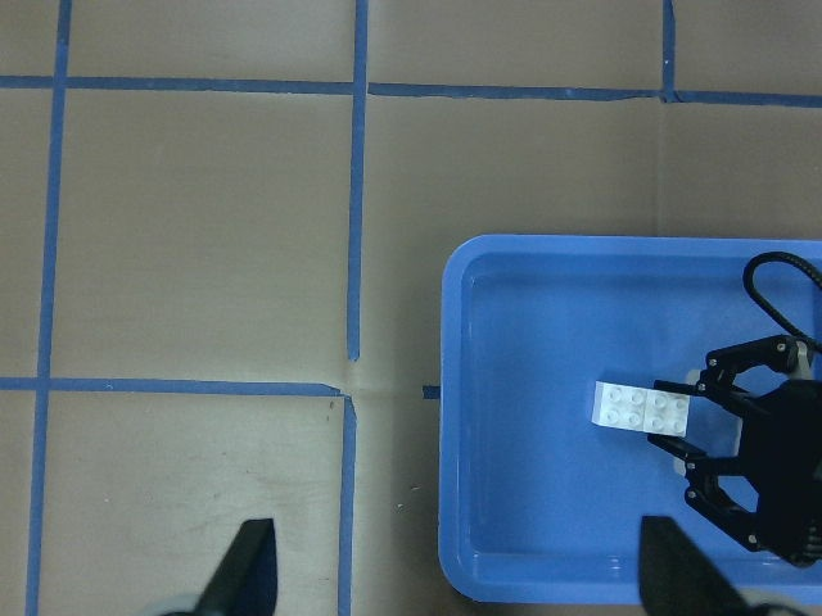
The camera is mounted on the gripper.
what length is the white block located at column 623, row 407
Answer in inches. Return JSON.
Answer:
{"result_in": 2.7}
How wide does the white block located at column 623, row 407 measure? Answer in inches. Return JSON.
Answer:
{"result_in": 1.2}
